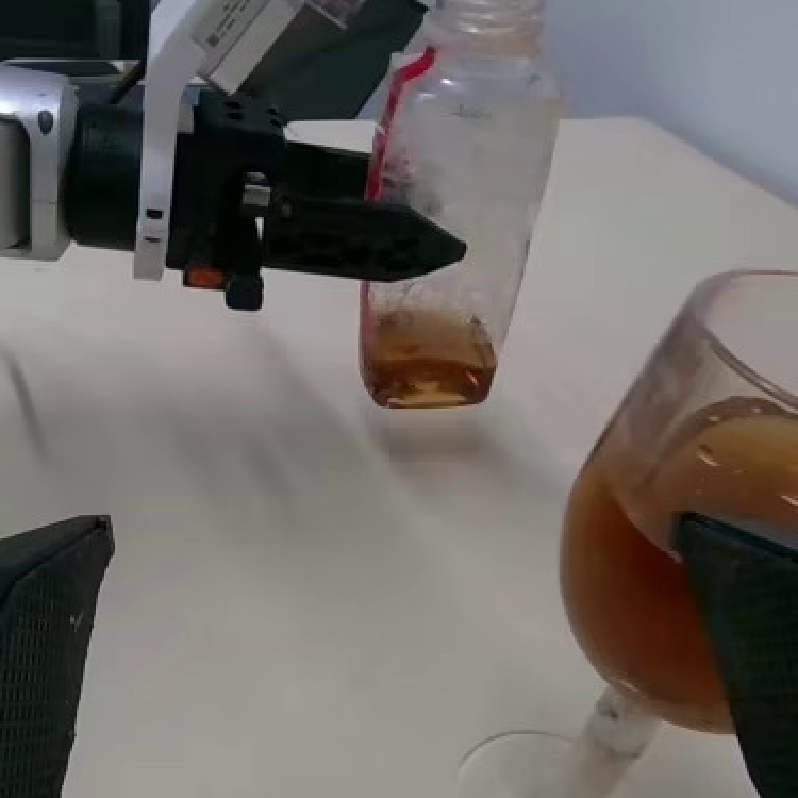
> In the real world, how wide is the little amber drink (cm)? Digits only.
6.2
